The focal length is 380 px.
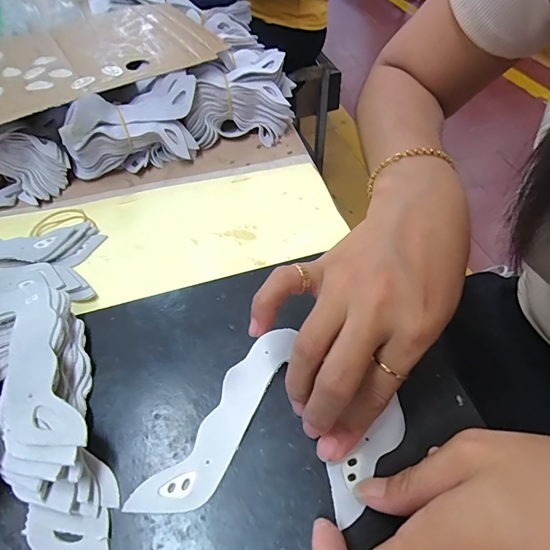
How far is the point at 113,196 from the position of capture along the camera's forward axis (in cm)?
37.9

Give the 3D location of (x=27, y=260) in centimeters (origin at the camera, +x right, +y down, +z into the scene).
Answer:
(-20.5, -1.2, 31.6)

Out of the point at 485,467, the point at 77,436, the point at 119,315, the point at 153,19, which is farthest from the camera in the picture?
the point at 153,19

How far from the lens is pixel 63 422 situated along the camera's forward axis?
0.634 ft

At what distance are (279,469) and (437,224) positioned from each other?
0.509 ft

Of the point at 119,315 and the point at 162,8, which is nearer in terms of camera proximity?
the point at 119,315

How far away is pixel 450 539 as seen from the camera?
0.431 feet

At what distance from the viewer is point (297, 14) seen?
1.021 m

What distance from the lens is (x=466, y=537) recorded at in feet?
0.428

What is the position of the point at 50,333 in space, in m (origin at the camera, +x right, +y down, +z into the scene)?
(-0.132, 0.034, 0.225)

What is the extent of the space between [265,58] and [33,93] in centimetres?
24.1

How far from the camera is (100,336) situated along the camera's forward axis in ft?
0.822

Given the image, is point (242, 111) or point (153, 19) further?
point (153, 19)

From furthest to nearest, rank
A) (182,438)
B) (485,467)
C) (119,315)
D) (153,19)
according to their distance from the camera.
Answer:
(153,19) → (119,315) → (182,438) → (485,467)

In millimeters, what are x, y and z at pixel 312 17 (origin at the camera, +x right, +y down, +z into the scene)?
(102, -704, 1040)

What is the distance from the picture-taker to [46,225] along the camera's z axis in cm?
35.1

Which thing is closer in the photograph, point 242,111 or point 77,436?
point 77,436

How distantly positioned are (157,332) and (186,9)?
50.3 centimetres

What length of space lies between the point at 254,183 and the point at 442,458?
0.973 feet

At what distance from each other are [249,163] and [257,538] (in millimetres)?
335

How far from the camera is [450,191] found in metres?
0.222

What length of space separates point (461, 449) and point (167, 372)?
0.164 m

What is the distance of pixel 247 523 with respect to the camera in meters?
0.186
